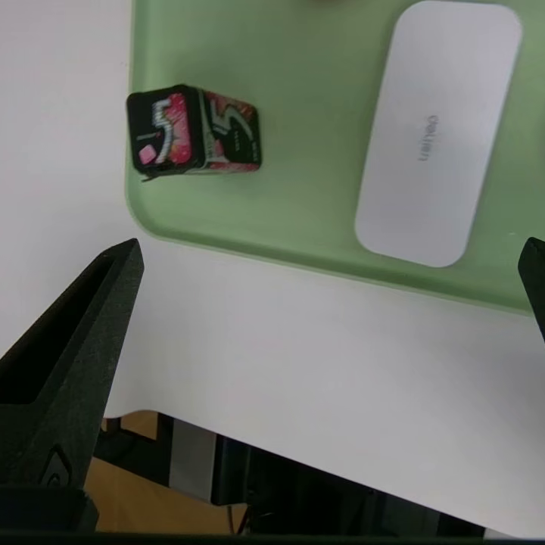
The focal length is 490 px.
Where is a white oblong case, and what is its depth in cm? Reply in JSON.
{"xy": [439, 129], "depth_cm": 24.3}
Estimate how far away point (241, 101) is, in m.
0.32
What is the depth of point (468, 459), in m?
0.30
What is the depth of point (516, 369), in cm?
27.9
